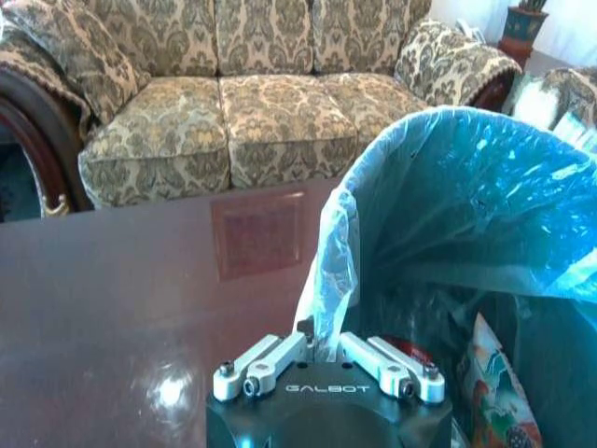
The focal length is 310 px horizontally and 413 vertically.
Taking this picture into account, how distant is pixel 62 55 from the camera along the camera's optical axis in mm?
1032

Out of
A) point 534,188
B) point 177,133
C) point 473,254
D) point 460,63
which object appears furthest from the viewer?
point 460,63

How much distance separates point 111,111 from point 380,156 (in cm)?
121.9

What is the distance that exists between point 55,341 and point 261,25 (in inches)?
54.78

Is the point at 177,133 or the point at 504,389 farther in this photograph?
the point at 177,133

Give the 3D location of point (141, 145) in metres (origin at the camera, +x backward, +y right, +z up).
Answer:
(-1.080, -0.578, 0.214)

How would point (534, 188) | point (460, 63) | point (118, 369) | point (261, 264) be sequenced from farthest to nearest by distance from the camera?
1. point (460, 63)
2. point (261, 264)
3. point (118, 369)
4. point (534, 188)

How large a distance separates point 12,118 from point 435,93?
1715 millimetres

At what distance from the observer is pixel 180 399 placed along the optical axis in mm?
466

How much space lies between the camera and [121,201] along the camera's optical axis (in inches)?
43.78

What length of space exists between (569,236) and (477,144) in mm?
85

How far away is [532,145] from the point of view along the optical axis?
0.235 meters

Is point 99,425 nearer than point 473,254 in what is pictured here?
No

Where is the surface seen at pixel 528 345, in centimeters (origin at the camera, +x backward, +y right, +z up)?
(-26.5, 19.9, -8.0)

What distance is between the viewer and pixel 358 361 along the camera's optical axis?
0.514 feet

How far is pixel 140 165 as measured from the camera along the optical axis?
108.2 centimetres

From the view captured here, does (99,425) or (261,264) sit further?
(261,264)

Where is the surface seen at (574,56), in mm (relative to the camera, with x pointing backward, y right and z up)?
(-2482, 2228, 1036)

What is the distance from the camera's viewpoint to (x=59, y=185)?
107.2 cm

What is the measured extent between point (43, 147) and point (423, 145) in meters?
1.233

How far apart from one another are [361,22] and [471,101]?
0.668 meters

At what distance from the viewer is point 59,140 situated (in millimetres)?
1020

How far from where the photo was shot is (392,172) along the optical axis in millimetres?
261
